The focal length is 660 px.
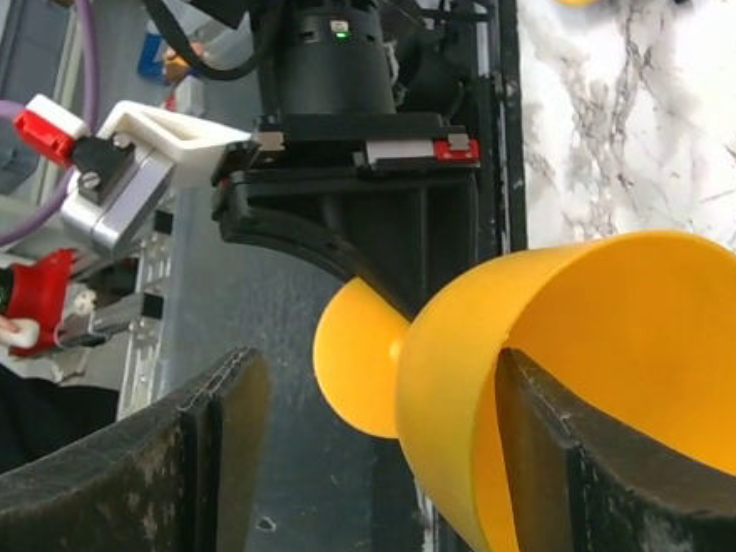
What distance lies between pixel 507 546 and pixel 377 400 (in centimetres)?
13.5

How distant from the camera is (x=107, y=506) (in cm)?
7.1

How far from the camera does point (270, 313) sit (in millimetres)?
679

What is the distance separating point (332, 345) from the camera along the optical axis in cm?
27.3

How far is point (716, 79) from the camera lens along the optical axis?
1.306 ft

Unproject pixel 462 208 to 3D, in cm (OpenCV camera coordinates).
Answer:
(4.1, -2.9, 28.1)

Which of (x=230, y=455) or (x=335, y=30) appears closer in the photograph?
(x=230, y=455)

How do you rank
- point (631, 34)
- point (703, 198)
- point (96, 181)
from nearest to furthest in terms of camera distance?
point (96, 181) → point (703, 198) → point (631, 34)

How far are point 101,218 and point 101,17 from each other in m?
2.752

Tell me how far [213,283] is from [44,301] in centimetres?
40.9

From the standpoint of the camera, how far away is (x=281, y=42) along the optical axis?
0.267 metres

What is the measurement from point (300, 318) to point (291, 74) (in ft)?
1.305

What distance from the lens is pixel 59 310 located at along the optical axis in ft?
3.402

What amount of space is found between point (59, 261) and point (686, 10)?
960 mm

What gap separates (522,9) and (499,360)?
1.543 feet

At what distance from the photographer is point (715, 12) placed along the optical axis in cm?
41.0

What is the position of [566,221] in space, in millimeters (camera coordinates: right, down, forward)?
(139, -38, 452)

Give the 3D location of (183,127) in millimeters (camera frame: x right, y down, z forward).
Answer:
(-68, -55, 246)

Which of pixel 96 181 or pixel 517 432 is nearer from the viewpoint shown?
pixel 517 432

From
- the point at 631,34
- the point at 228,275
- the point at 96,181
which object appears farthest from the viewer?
the point at 228,275

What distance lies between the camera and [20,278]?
1.040 meters

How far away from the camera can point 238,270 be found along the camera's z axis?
29.43 inches

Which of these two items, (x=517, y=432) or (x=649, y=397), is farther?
(x=649, y=397)
